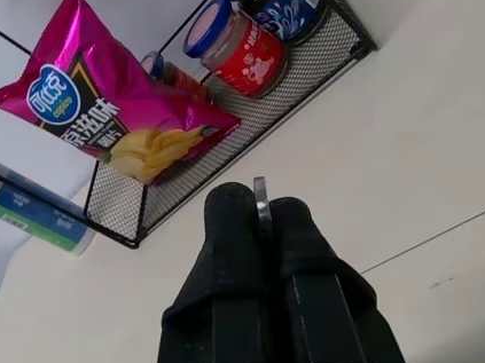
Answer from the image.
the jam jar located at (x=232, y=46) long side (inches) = 3.6
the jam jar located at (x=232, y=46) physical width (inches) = 2.2
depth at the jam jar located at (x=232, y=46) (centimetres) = 37.7
